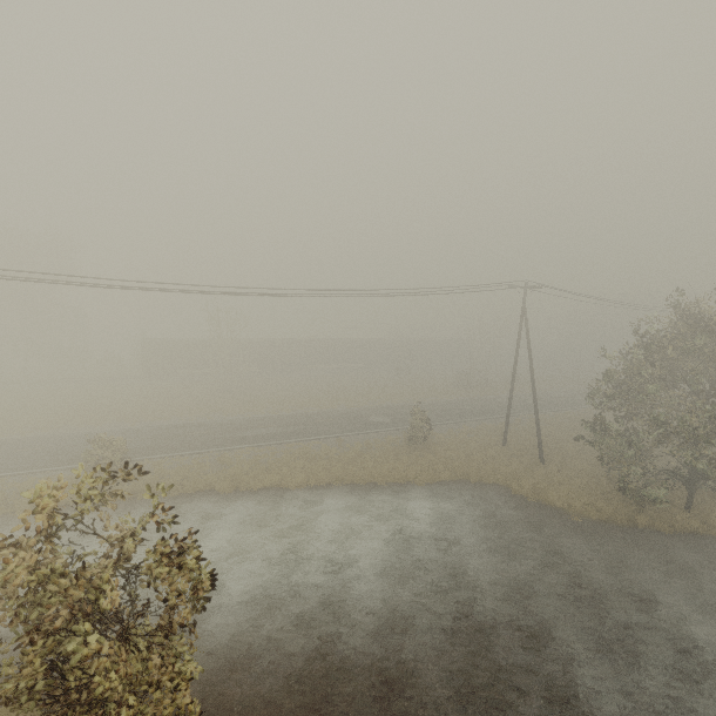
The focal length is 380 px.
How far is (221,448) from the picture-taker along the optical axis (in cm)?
2576

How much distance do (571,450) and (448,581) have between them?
59.1 feet

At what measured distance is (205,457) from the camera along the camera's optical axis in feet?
80.3

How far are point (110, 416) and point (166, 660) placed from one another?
31.4 meters

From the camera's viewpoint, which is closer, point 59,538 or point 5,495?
point 59,538

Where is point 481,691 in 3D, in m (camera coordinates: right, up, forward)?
(3.34, -9.07, 10.15)

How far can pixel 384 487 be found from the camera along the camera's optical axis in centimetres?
2174

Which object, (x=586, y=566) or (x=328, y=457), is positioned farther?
(x=328, y=457)

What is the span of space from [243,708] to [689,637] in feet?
45.6

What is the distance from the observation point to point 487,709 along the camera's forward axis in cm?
970

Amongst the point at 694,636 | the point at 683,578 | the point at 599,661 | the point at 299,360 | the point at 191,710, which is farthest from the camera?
the point at 299,360

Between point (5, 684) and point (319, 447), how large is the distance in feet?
73.3

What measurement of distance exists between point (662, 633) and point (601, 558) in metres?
3.77

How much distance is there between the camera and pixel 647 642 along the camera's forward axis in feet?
39.2

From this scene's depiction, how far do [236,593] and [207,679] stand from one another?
3.25 metres

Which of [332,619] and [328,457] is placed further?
[328,457]

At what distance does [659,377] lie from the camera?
18.5 metres

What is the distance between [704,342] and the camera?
16.2 metres

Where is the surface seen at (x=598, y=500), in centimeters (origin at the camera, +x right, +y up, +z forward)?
(1298, -779, 2045)

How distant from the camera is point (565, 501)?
20.4 meters

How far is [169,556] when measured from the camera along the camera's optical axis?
6234mm

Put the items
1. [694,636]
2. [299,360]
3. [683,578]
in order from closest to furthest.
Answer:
[694,636] < [683,578] < [299,360]
